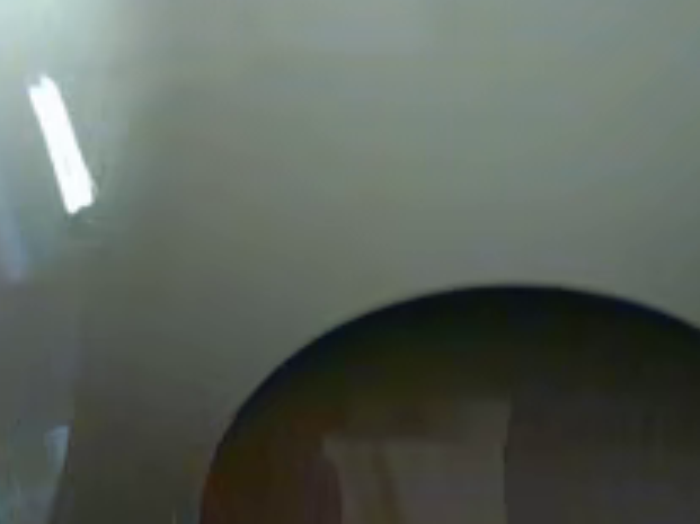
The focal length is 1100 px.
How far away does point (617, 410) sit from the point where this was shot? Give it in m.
0.069 m
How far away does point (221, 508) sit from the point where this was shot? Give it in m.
0.076 m
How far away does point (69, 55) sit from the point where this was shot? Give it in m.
0.069 m
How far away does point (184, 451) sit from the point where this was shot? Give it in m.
0.076 m
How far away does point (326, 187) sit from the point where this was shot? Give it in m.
0.068 m
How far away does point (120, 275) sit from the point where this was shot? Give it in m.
0.073 m
